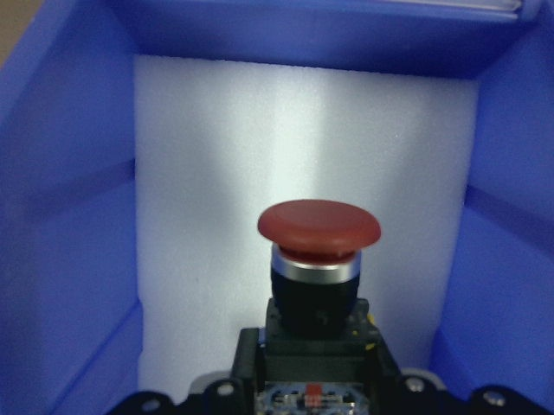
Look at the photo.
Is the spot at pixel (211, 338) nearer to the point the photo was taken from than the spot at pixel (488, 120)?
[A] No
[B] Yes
A
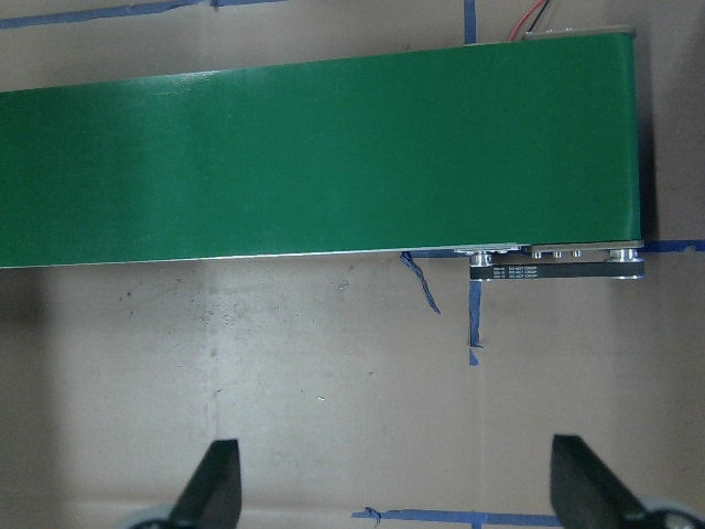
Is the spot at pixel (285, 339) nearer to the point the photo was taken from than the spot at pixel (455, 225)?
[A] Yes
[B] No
B
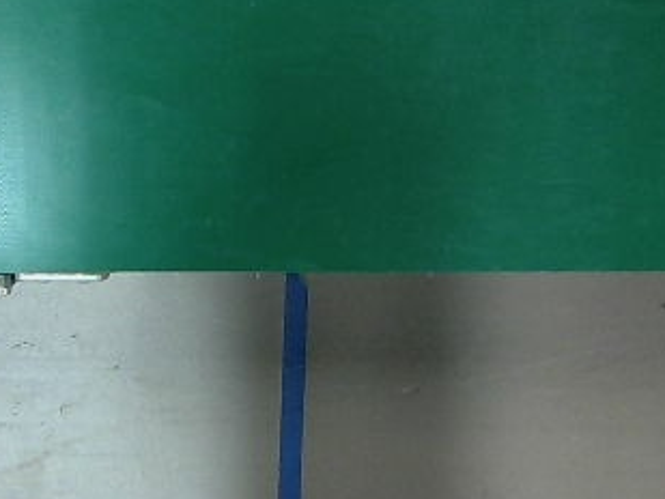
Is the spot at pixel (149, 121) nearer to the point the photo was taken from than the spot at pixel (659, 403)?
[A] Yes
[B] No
A
